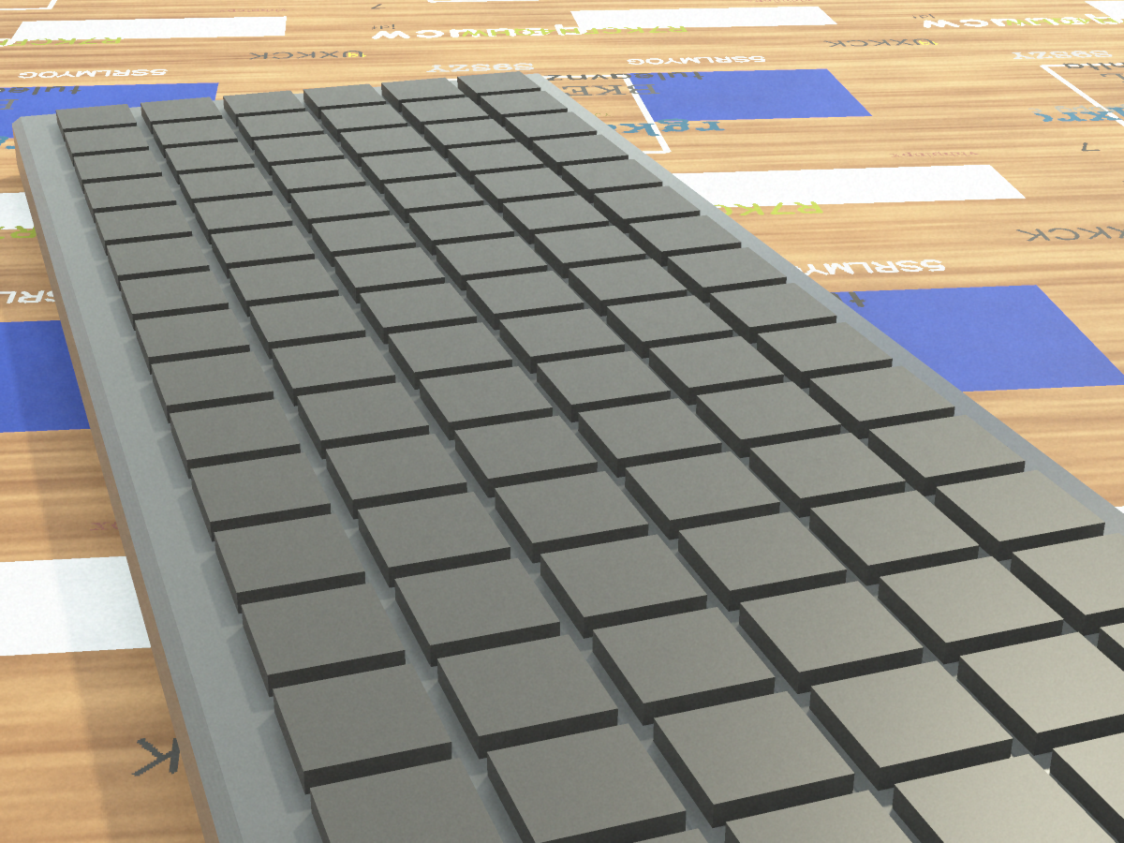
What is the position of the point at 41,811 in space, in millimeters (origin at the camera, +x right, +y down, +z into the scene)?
(-60, 45, 209)

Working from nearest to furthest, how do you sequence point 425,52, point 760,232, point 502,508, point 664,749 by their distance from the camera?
point 664,749, point 502,508, point 760,232, point 425,52

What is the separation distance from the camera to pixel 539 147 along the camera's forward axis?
389 millimetres

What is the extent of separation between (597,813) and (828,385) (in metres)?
0.111

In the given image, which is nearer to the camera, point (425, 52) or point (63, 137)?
point (63, 137)

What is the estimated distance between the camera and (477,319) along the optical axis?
12.11 inches

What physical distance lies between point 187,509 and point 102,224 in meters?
0.113

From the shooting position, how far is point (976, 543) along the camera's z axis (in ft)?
0.763

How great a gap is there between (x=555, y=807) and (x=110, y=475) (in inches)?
4.28

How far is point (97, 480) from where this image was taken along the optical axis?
0.284 meters

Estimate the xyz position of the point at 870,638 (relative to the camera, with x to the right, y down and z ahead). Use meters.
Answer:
(0.036, 0.025, 0.212)

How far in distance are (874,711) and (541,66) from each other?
1.141 feet

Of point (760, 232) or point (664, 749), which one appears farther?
point (760, 232)

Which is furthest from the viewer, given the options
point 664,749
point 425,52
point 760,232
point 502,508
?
point 425,52

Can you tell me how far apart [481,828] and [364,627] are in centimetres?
4.0

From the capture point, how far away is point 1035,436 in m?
0.300

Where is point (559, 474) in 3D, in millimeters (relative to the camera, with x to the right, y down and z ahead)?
(0, 7, 252)

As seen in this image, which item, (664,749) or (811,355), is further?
(811,355)

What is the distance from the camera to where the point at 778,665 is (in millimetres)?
211

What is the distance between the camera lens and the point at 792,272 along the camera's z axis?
12.97 inches

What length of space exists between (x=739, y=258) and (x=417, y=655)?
0.447 feet

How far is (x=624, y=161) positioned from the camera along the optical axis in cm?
37.9

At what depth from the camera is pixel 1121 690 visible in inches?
7.97
